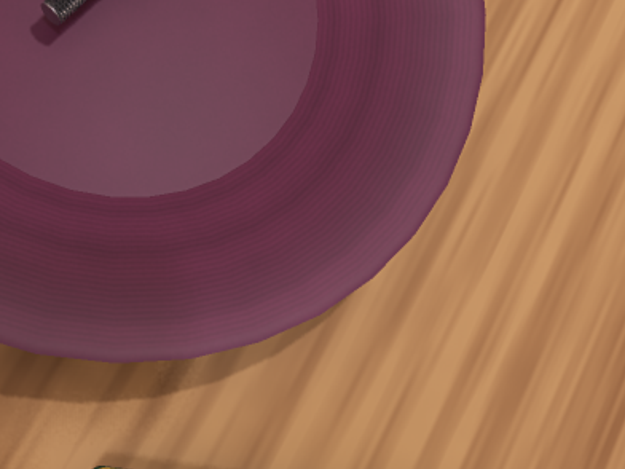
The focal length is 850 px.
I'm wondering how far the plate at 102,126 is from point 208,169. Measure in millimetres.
Somewhere around 26mm.
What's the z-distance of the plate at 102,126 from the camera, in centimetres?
I'd say 19.6cm.
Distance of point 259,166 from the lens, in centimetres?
20.7cm.
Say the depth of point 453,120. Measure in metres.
I'd estimate 0.213m.
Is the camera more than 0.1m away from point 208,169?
Yep.
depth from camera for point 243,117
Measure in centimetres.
About 20.9cm from the camera.
